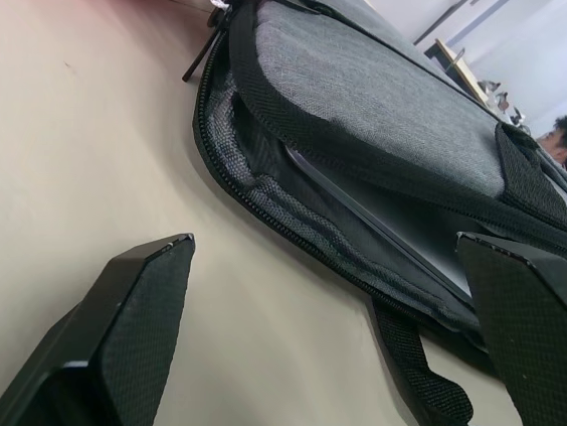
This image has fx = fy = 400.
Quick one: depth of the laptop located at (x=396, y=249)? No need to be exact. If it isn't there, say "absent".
15 cm

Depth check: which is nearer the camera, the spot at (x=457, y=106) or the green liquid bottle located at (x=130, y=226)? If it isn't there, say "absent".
absent

